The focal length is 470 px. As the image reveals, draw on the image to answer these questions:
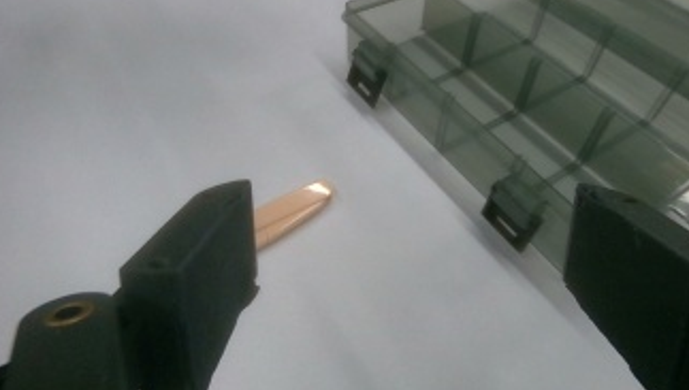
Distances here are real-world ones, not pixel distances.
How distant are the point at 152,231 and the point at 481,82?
20.9cm

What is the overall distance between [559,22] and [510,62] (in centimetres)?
6.8

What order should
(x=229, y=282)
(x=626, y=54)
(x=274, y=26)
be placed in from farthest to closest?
(x=274, y=26) → (x=626, y=54) → (x=229, y=282)

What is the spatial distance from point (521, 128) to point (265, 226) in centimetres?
15.6

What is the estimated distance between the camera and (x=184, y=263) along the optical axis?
67 mm

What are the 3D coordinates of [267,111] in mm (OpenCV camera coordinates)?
(-45, -49, 276)

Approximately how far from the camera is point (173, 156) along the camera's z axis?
0.256 metres

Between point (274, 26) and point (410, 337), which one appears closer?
point (410, 337)

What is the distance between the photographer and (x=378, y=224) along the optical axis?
22.8 cm

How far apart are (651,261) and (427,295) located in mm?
137

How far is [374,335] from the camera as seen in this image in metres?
0.195

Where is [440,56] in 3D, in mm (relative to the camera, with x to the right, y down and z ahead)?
(65, -93, 305)

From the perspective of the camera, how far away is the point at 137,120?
0.895ft

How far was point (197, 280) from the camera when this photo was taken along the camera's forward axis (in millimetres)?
71

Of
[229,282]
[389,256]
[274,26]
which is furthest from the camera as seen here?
[274,26]

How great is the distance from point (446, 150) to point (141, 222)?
0.517 feet

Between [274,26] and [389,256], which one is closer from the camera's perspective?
[389,256]

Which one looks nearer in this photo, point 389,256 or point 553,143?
point 389,256

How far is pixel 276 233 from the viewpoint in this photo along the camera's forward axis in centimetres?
22.1

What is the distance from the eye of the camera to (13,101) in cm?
28.3

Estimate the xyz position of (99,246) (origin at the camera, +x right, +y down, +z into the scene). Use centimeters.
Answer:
(-11.4, 2.4, 22.3)

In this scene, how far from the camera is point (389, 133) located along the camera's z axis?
0.265 m

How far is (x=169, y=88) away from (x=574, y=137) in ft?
0.788
